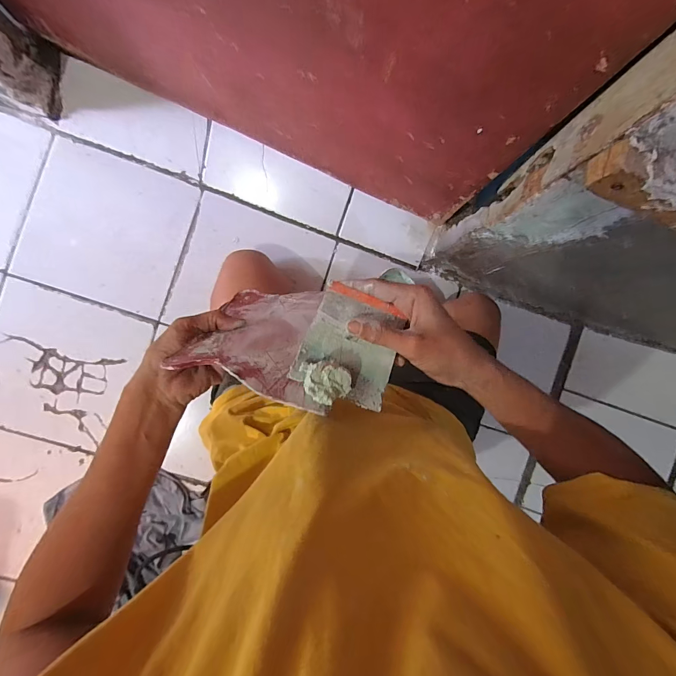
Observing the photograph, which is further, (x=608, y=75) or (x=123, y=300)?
(x=123, y=300)

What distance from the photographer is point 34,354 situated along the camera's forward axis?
0.731 m

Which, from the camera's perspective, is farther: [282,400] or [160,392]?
[160,392]

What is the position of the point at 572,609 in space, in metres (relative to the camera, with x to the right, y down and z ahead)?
(0.124, 0.144, 0.175)

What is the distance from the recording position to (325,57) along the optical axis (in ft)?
1.360

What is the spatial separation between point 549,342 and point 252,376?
2.639 ft

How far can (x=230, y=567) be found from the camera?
211 mm

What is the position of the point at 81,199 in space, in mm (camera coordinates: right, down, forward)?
(-516, -279, 732)

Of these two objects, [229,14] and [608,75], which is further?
[229,14]

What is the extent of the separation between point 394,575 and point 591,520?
19.1cm

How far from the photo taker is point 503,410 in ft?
1.007

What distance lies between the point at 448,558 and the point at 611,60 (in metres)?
0.405

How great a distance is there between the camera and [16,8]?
0.572 m

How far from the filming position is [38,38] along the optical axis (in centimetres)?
63.9

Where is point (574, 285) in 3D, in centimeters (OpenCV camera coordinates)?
(54.2, -11.7, 76.8)

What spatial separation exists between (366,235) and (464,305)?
0.264 m

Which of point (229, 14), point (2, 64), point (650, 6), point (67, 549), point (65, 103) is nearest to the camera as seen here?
point (650, 6)

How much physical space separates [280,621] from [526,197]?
0.457m

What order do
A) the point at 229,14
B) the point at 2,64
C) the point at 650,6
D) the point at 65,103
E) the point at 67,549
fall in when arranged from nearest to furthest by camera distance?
the point at 650,6, the point at 67,549, the point at 229,14, the point at 2,64, the point at 65,103

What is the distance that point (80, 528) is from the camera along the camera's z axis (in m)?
0.292

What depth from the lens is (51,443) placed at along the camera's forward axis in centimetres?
75.4

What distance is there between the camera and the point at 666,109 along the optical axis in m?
0.233

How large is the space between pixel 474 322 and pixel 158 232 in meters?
0.665
